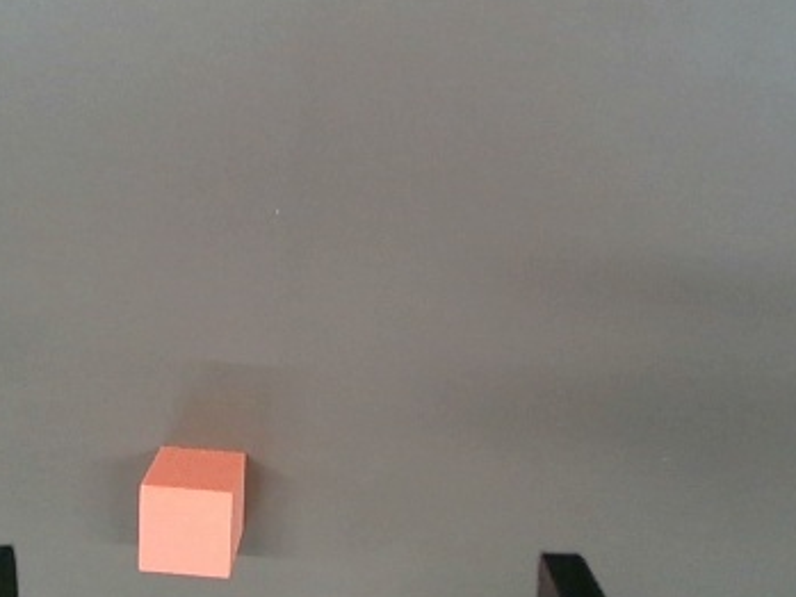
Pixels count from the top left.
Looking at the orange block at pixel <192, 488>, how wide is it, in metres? It's about 0.066 m across.
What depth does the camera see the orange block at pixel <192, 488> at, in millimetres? 571 mm.
